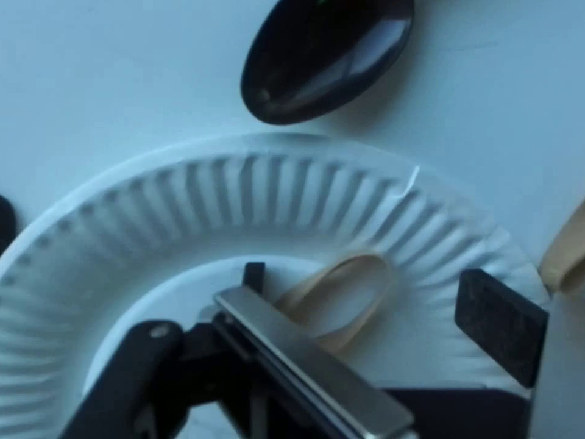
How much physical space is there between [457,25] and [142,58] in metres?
0.10

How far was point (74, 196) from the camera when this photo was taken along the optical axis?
0.14 metres

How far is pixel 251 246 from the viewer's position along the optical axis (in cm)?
15.8

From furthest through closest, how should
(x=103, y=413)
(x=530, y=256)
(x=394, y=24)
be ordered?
(x=530, y=256) > (x=394, y=24) > (x=103, y=413)

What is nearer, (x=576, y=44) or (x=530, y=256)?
(x=576, y=44)

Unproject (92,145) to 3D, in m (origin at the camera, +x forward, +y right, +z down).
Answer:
(0.160, -0.072, -0.027)

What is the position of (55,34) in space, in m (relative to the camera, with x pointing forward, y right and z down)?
(0.148, -0.080, -0.062)

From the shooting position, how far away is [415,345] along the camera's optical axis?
0.570 ft

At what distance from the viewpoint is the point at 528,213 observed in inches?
5.94

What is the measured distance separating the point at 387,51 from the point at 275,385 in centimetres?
9.5

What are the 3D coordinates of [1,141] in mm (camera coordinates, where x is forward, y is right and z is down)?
(164, -108, -29)

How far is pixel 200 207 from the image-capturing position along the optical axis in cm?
14.7

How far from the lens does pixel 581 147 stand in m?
0.14

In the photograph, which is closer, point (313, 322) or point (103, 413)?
point (103, 413)

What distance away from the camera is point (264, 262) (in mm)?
159

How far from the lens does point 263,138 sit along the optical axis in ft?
0.46

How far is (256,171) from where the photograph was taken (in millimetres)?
140

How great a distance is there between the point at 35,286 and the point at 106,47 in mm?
85

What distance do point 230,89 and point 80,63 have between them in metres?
0.05

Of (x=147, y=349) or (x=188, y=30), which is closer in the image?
(x=147, y=349)

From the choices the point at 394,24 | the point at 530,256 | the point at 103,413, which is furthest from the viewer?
the point at 530,256

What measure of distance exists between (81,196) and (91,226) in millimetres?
11
